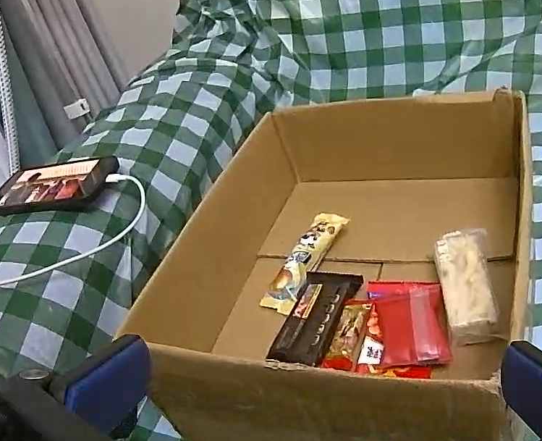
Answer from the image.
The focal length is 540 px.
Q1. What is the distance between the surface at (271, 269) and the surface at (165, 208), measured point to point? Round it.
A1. Around 13 centimeters.

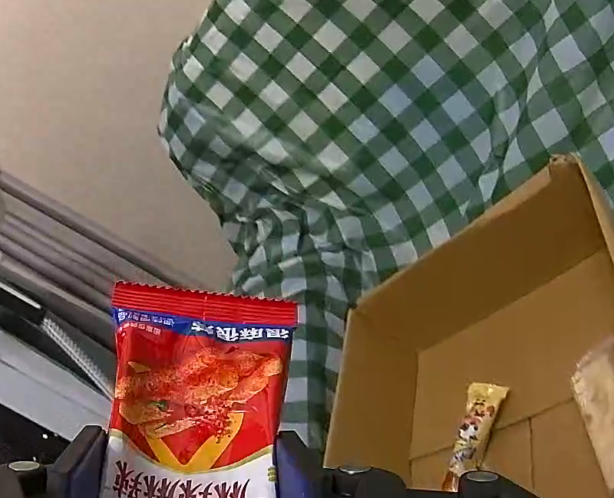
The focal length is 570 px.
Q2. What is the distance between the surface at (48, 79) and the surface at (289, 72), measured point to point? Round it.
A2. Around 51 centimeters.

